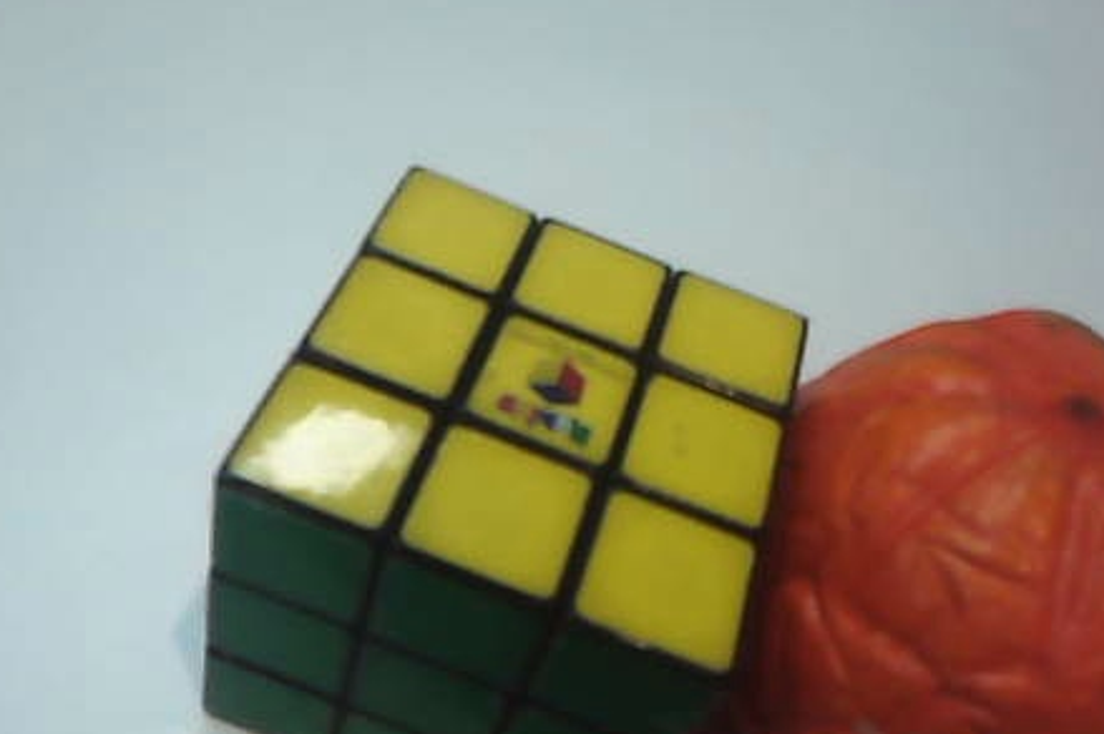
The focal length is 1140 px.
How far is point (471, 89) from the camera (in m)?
0.260
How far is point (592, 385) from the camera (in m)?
0.132
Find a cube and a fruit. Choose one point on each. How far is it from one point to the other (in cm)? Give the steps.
Cube: pixel (496, 486), depth ≈ 12.0 cm
Fruit: pixel (1027, 584), depth ≈ 12.0 cm
Difference across the image ≈ 5.6 cm
Depth difference = 12.0 - 12.0 = 0.0 cm
Distance = √(difference across the image² + depth difference²) = √(5.6² + 0.0²) = 5.6 cm
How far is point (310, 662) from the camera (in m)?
0.136
